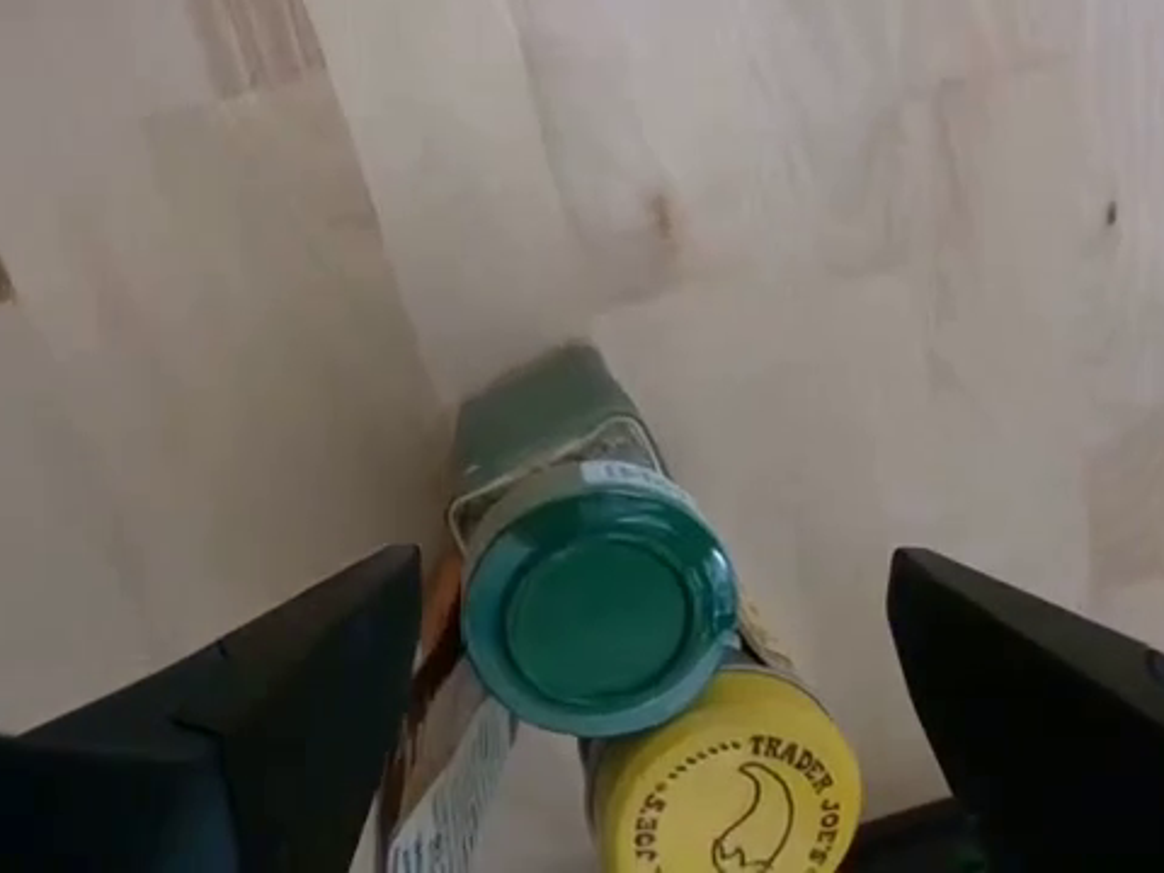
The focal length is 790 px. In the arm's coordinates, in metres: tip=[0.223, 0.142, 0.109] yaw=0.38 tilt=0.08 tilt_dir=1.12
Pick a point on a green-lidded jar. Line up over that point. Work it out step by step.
Green-lidded jar: pixel (597, 602)
Where the gripper would land: (649, 538)
Error right in the picture ≈ -0.008 m
Error up in the picture ≈ -0.010 m
Picture right, in the arm's axes = (cos(yaw), sin(yaw)) = (cos(0.38), sin(0.38)) = (0.929, 0.371)
Picture up, in the arm's axes = (-sin(yaw), cos(yaw)) = (-0.371, 0.929)
Move = error right * picture right + error up * picture up = -0.008 * (0.929, 0.371) + (-0.010) * (-0.371, 0.929) = (-0.004, -0.012) m
Goal = tip + move = (0.223, 0.142) + (-0.004, -0.012) = (0.219, 0.130) m
Distance to move = sqrt((-0.004)^2 + (-0.012)^2) = 0.013 m
Already lined up (within 0.02 m)? 0.013 < 0.02, so yes
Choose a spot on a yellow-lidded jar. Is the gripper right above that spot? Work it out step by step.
Yellow-lidded jar: pixel (723, 777)
Where the gripper would land: (649, 538)
Error right in the picture ≈ 0.013 m
Error up in the picture ≈ -0.043 m
Picture right, in the arm's axes = (cos(yaw), sin(yaw)) = (cos(0.38), sin(0.38)) = (0.929, 0.371)
Picture up, in the arm's axes = (-sin(yaw), cos(yaw)) = (-0.371, 0.929)
Move = error right * picture right + error up * picture up = 0.013 * (0.929, 0.371) + (-0.043) * (-0.371, 0.929) = (0.028, -0.035) m
Goal = tip + move = (0.223, 0.142) + (0.028, -0.035) = (0.251, 0.107) m
Distance to move = sqrt(0.028^2 + (-0.035)^2) = 0.045 m
Lined up (within 0.02 m)? 0.045 >= 0.02, so no
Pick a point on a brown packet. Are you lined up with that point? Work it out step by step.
Brown packet: pixel (437, 726)
Where the gripper would land: (649, 538)
Error right in the picture ≈ -0.037 m
Error up in the picture ≈ -0.044 m
Picture right, in the arm's axes = (cos(yaw), sin(yaw)) = (cos(0.38), sin(0.38)) = (0.929, 0.371)
Picture up, in the arm's axes = (-sin(yaw), cos(yaw)) = (-0.371, 0.929)
Move = error right * picture right + error up * picture up = -0.037 * (0.929, 0.371) + (-0.044) * (-0.371, 0.929) = (-0.018, -0.055) m
Goal = tip + move = (0.223, 0.142) + (-0.018, -0.055) = (0.205, 0.087) m
Distance to move = sqrt((-0.018)^2 + (-0.055)^2) = 0.058 m
Lined up (within 0.02 m)? 0.058 >= 0.02, so no
